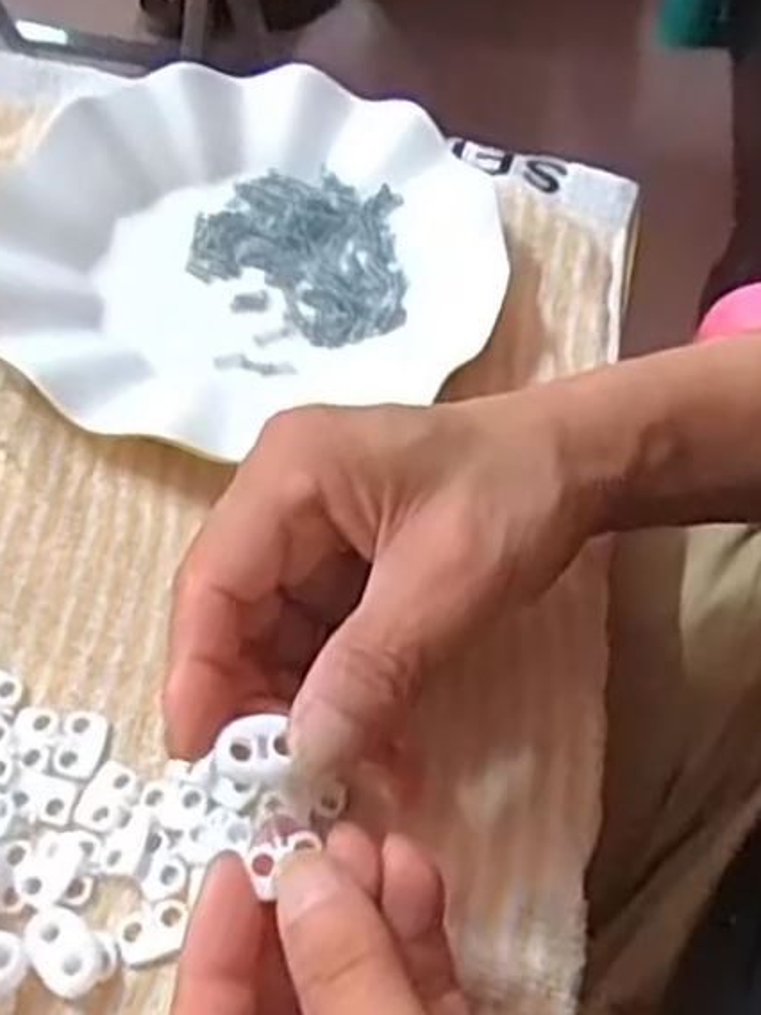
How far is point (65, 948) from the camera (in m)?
0.291
